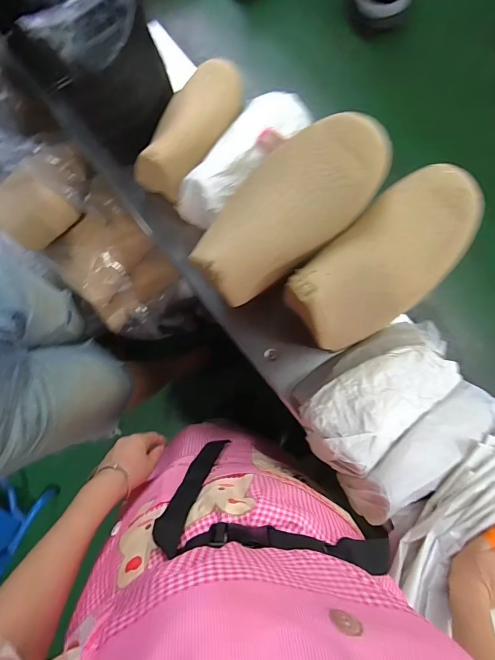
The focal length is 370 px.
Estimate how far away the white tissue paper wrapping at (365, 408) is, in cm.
52.1
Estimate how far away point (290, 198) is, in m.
0.331
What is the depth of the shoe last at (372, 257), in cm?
38.9
